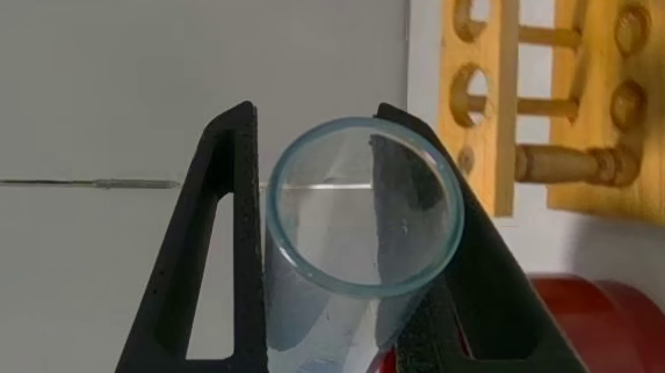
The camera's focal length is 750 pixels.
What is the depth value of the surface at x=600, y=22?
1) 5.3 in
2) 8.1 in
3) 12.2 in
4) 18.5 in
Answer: 3) 12.2 in
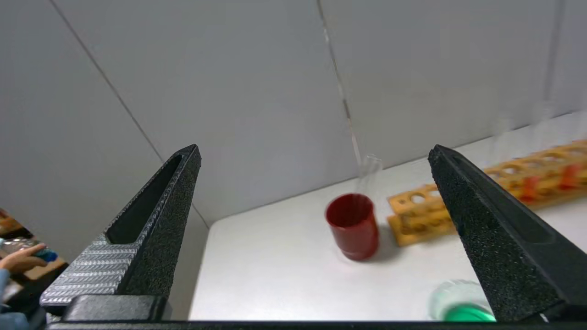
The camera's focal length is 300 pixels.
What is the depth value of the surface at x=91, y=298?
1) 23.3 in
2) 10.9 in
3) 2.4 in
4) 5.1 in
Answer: 3) 2.4 in
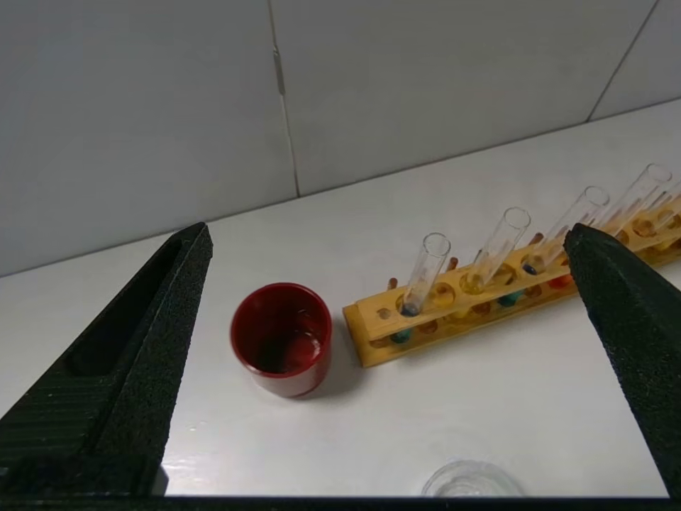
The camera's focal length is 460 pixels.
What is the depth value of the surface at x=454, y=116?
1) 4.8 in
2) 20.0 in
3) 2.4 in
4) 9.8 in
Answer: 2) 20.0 in
